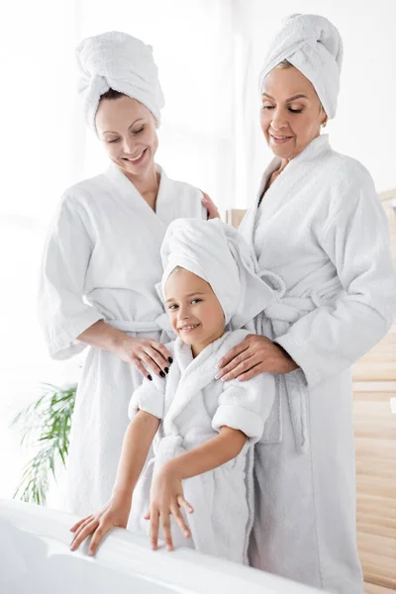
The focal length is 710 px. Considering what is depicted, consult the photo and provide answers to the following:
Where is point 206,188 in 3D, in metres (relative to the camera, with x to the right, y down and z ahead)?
(0.05, -0.61, 3.98)

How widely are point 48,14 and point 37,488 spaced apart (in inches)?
80.1

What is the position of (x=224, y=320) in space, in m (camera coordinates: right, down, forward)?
(0.05, 0.05, 1.46)

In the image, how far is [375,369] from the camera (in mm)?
2758

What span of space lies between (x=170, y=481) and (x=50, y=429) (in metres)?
1.87

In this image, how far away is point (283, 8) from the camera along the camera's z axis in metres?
4.04

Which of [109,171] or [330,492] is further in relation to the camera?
[109,171]

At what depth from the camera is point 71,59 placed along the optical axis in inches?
125

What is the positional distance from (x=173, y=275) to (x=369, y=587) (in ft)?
5.94

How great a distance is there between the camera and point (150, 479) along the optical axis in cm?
147

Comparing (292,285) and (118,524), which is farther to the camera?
(292,285)

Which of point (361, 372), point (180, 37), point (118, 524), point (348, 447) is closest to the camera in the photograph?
point (118, 524)

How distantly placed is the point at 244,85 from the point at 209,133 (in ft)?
1.40

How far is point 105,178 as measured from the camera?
6.10 feet

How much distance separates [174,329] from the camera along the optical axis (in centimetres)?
146

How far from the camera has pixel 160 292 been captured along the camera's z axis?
5.31 feet

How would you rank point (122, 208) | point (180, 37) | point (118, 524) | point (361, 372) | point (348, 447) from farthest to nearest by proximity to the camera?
point (180, 37)
point (361, 372)
point (122, 208)
point (348, 447)
point (118, 524)

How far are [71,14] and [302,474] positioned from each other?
2564 mm

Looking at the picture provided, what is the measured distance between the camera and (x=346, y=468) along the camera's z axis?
1.46m

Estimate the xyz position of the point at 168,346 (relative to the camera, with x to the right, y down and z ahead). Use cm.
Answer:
(-6, 11, 155)

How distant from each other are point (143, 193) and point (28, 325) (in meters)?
1.28

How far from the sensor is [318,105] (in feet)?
5.08

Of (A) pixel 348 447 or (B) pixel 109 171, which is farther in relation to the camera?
(B) pixel 109 171
